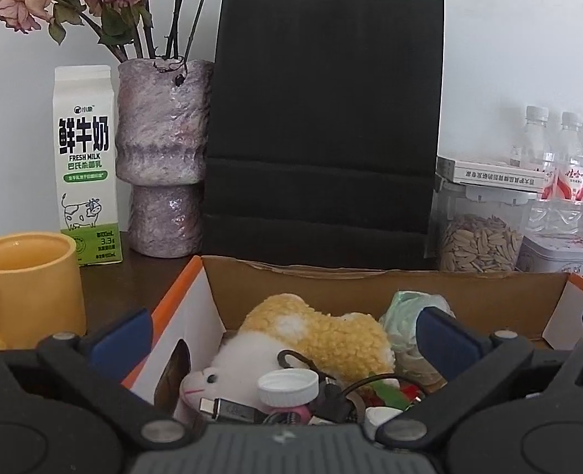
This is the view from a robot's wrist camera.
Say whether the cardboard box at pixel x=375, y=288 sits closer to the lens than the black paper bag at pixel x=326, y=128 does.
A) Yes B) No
A)

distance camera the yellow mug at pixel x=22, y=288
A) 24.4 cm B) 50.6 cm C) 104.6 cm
A)

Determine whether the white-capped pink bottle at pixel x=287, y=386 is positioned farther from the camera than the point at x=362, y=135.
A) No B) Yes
A)

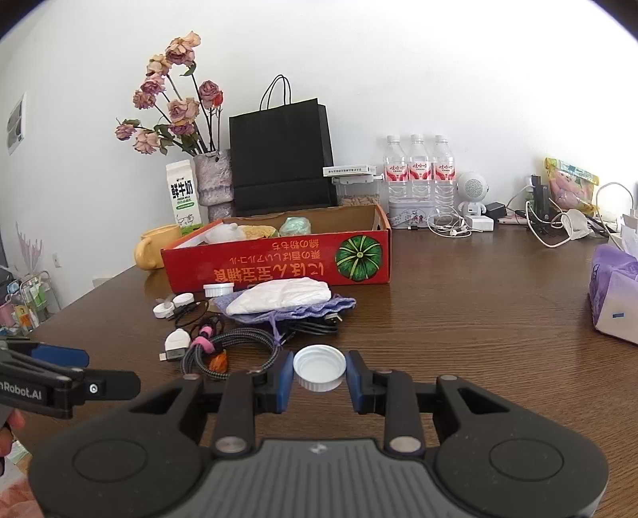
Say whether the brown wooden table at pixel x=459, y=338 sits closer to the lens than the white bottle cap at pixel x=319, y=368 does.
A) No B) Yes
A)

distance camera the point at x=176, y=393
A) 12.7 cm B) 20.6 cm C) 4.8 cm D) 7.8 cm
D)

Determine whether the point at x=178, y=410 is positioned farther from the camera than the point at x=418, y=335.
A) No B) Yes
A)

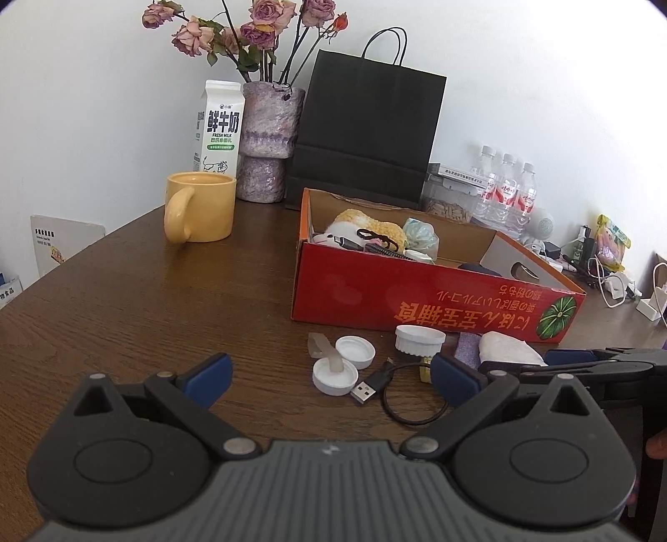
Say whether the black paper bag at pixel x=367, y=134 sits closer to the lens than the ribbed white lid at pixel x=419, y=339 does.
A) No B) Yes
A)

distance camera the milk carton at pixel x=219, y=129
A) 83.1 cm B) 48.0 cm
B)

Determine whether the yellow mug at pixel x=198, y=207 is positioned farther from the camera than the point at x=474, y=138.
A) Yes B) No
B)

